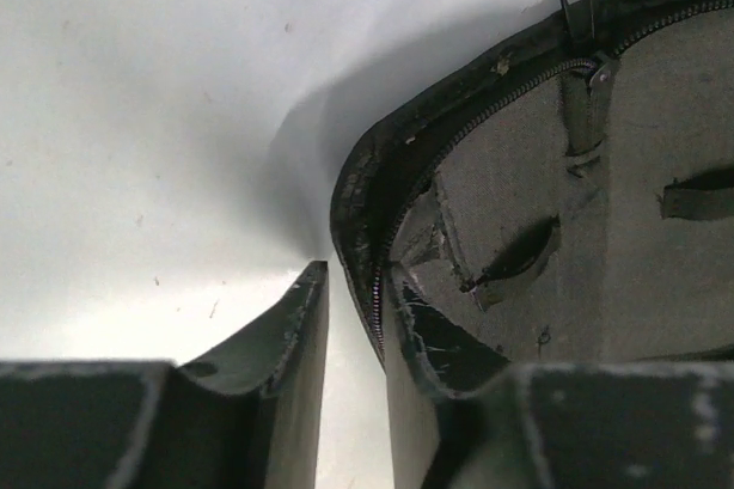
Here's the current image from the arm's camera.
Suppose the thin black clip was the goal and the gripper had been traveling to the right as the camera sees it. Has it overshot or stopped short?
Stopped short
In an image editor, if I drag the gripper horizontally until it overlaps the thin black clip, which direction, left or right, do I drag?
Right
